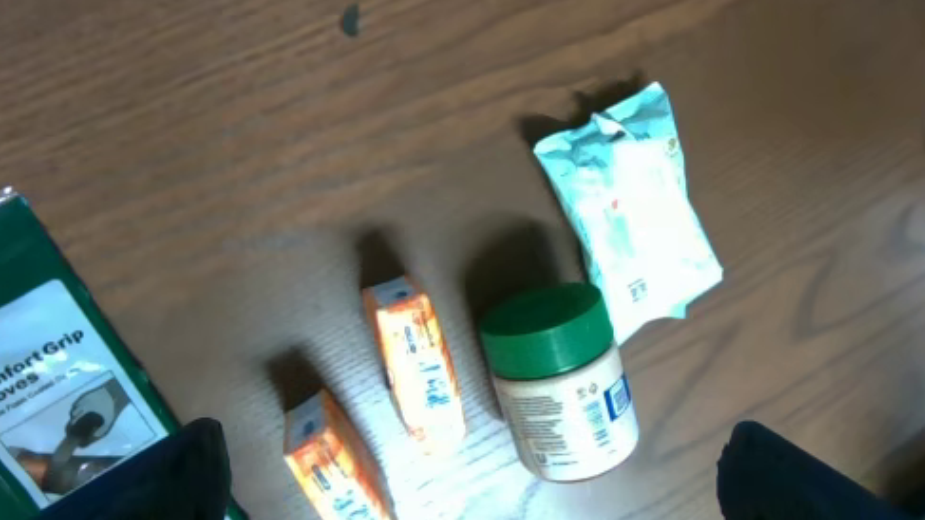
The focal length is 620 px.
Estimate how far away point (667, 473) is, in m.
0.396
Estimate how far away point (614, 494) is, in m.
0.386
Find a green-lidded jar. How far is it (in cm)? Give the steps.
Location: (547, 331)
Edge pixels: (534, 291), (588, 477)
Apparent span = sqrt((588 - 534)^2 + (477 - 291)^2) = 194 px
Real span: about 9.6 cm
Distance from the camera = focal length * real span / apparent span = 620 * 9.6 / 194 = 30.7 cm
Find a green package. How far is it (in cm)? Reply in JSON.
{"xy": [12, 399], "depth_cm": 27.1}
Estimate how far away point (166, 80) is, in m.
0.286
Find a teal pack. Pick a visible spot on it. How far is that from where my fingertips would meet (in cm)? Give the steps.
Where the fingertips would meet: pixel (463, 454), depth: about 9.5 cm
Teal pack: pixel (610, 160), depth: about 32.6 cm
Forward = object depth - fingertip depth = 32.6 - 9.5 = 23.1 cm
Right of the fingertips: about 7.5 cm
Down from the fingertips: about -7.4 cm
Total distance = sqrt(forward^2 + right^2 + down^2) = sqrt(23.1^2 + 7.5^2 + (-7.4)^2) = 25.4 cm
